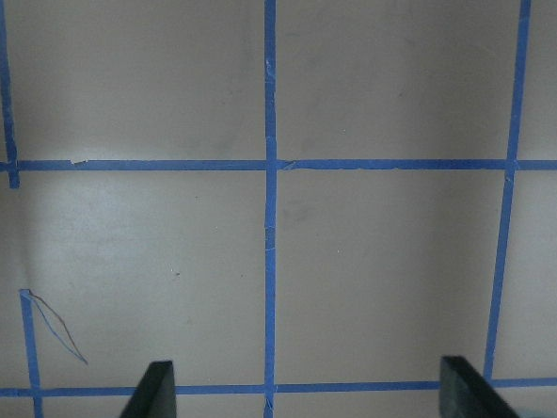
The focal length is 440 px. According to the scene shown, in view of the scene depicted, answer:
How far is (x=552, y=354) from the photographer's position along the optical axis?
18.86 inches

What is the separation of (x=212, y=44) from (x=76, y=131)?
0.150 metres

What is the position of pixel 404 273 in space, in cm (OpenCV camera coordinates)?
(12.9, 6.6, 45.2)

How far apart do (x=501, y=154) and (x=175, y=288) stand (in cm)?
35.1

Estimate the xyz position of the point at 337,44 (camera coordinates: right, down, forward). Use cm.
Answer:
(5.4, -15.2, 40.6)

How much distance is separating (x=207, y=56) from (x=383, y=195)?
0.701 ft

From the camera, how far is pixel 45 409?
1.505 ft

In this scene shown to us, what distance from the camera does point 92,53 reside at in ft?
1.300

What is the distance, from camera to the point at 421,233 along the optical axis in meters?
0.445

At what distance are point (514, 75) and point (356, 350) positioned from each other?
315 millimetres

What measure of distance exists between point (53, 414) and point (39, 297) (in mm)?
133

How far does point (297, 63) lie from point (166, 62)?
12.1cm

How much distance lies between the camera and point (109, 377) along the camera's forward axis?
45.6 centimetres

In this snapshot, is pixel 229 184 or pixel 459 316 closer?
pixel 229 184

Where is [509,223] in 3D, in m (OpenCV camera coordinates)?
(0.235, 0.015, 0.448)

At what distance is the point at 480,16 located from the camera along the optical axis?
409 millimetres

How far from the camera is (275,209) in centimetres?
43.2

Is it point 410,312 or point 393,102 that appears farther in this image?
point 410,312

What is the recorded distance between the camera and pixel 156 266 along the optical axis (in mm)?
436

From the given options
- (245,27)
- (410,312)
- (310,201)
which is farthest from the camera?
(410,312)

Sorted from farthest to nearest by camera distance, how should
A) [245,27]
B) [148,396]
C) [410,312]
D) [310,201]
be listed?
[410,312]
[310,201]
[245,27]
[148,396]

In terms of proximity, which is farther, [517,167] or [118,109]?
[517,167]

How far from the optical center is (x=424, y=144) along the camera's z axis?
428 millimetres
